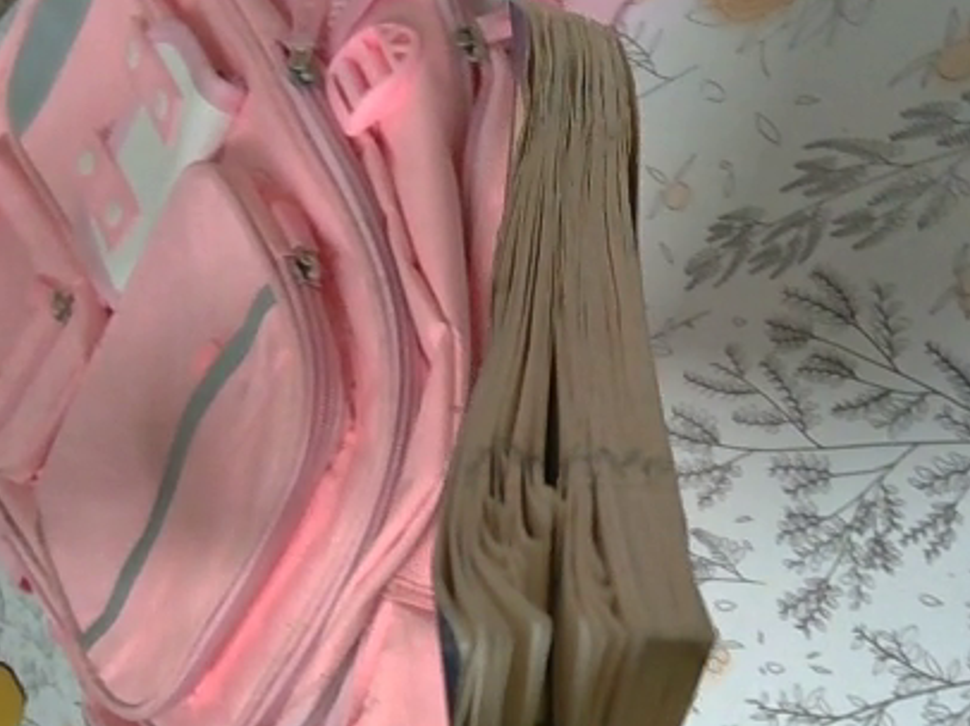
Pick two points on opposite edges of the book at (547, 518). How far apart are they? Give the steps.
Real size ~ 1.6 cm
Endpoints: (441, 530), (681, 504)
Size in the image = sqrt((681 - 441)**2 + (530 - 504)**2) = 241 px
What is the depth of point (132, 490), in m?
0.384
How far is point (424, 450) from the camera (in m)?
0.287
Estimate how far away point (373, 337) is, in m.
0.297
